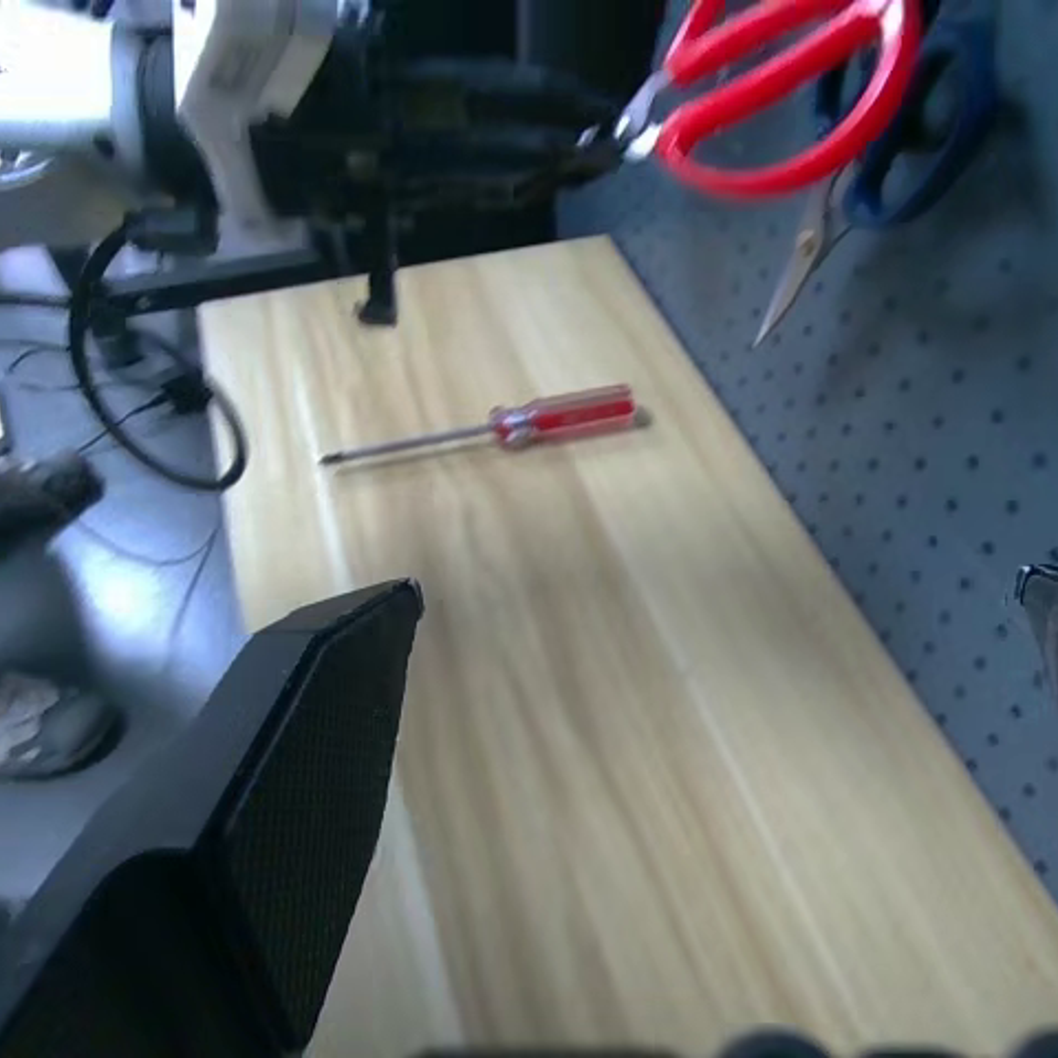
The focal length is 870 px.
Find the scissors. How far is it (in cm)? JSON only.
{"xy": [706, 45], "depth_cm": 24.9}
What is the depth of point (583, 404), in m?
0.498
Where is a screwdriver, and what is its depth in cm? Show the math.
Position in the image: (602, 408)
Edge pixels: (320, 461), (636, 404)
Span in the image = √((636 − 320)² + (461 − 404)²) = 321 px
Real span ≈ 18.0 cm
Depth = focal length × real span / span in the image = 870 × 18.0 / 321 = 48.8 cm
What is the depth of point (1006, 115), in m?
0.271
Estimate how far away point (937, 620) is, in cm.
38.3
